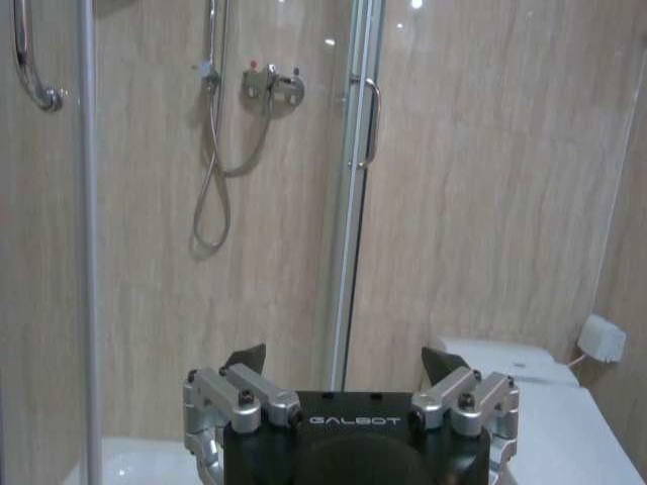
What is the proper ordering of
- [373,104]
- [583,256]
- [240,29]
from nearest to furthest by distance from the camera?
[373,104] < [240,29] < [583,256]

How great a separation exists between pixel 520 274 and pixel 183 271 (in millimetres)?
1334

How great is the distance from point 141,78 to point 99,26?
0.507 ft

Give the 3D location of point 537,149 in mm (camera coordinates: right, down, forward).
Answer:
(819, -277, 1307)

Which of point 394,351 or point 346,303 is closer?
point 346,303

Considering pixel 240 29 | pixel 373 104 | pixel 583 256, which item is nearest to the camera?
pixel 373 104

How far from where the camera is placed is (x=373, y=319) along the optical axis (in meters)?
1.316

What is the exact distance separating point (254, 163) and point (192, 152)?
0.216 meters

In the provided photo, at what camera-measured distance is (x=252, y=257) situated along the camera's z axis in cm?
123.1

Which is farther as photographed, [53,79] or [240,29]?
[240,29]

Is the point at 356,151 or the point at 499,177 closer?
the point at 356,151

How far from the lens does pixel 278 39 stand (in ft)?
3.786

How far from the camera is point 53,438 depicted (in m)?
1.039

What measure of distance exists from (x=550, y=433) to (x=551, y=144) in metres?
0.831

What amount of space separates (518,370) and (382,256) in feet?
1.771

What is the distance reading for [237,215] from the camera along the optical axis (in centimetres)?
120.8

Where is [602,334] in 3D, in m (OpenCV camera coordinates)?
(1.061, 0.273, 1.288)

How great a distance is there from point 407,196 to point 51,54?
1162 millimetres

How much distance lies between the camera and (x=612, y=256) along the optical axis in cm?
135.8

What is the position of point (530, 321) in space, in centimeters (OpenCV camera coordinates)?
(84.4, 25.2, 139.0)

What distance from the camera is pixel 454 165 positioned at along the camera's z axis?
127.9 centimetres

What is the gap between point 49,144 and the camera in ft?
3.048

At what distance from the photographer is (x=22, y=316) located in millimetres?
889
